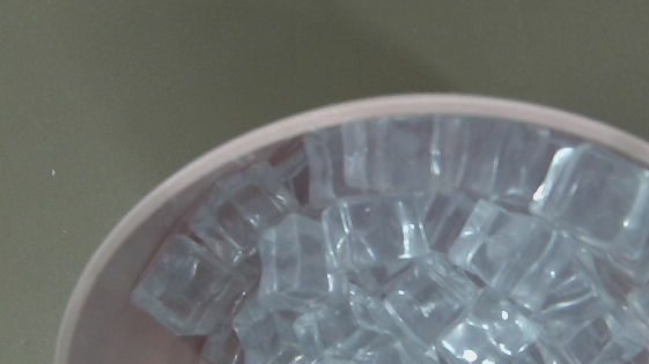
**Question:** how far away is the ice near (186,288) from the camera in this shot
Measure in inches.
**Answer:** I'd say 6.5 in.

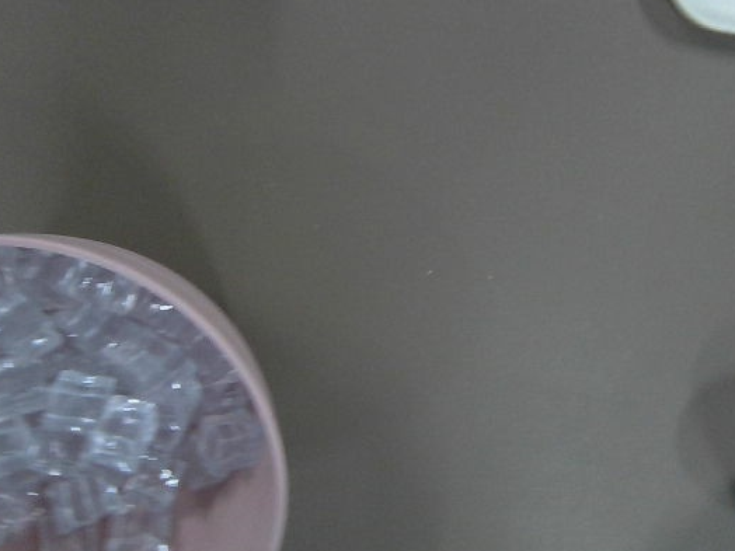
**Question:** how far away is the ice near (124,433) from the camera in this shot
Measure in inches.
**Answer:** I'd say 10.9 in.

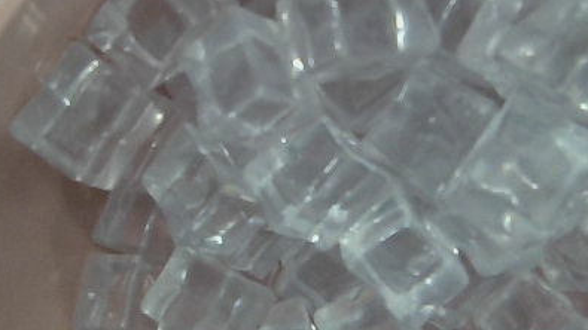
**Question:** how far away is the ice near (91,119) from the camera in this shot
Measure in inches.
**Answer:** I'd say 5.8 in.

